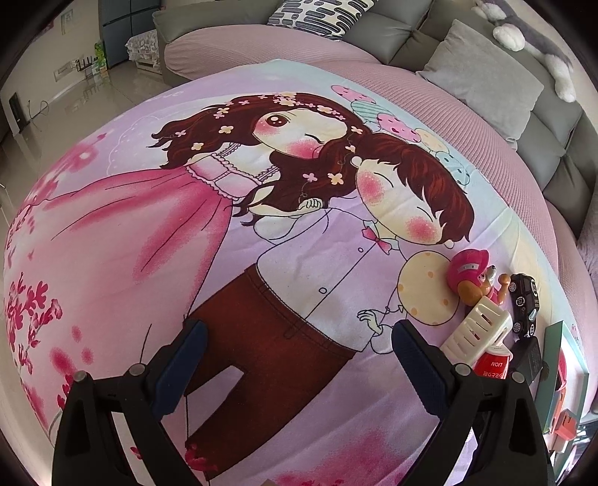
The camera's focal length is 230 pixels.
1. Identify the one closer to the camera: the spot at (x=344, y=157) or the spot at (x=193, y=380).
spot at (x=193, y=380)
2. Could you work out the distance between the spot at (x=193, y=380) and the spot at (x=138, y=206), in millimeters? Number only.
122
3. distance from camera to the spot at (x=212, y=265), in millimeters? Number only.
127
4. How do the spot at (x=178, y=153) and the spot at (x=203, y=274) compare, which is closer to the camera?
spot at (x=203, y=274)
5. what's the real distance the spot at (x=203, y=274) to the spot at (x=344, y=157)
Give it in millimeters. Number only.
148
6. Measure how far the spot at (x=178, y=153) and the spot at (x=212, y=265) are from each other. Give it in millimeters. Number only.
112
